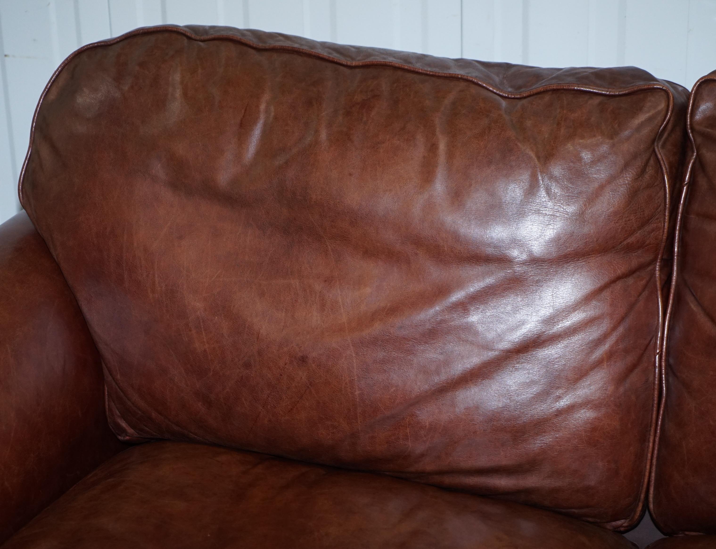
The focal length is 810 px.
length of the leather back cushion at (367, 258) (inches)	28.7
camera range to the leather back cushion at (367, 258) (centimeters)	90.2
